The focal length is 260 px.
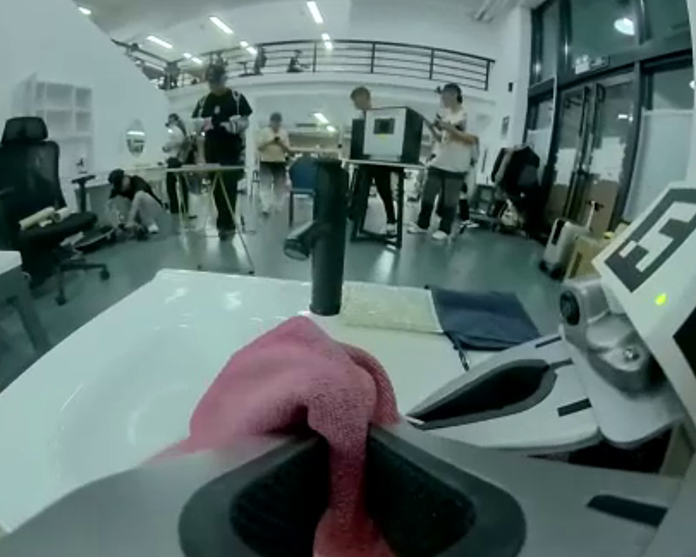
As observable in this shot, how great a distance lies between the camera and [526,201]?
11.631 feet

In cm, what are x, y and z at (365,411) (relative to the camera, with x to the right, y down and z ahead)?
(0.7, 5.2, 9.4)

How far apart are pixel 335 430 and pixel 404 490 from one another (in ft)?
0.11

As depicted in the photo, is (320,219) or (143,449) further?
(320,219)

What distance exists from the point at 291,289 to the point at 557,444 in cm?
35.4

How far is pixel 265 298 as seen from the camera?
0.36 metres

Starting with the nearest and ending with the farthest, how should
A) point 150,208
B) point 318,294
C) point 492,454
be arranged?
point 492,454 < point 318,294 < point 150,208

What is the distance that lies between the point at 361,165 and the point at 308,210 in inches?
50.27

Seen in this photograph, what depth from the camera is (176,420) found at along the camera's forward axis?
0.612ft

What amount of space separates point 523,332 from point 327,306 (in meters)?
0.27

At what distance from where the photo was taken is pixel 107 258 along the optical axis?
1.76m

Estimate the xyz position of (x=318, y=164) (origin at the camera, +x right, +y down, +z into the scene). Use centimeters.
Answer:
(-3.0, -12.2, 26.6)

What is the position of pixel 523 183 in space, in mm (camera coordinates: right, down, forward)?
(2689, -1504, 3517)

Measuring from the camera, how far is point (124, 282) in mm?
1439

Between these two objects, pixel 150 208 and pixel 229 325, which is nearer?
pixel 229 325

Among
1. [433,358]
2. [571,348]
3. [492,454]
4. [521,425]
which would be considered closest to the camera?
[492,454]

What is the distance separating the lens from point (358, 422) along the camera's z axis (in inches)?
3.61

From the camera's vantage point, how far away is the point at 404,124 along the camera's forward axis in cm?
208.6

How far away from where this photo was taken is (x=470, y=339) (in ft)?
0.95

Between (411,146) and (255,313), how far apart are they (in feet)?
7.77

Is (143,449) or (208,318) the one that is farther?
(208,318)

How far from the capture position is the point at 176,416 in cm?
19.0

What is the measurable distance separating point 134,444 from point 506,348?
1.288 feet
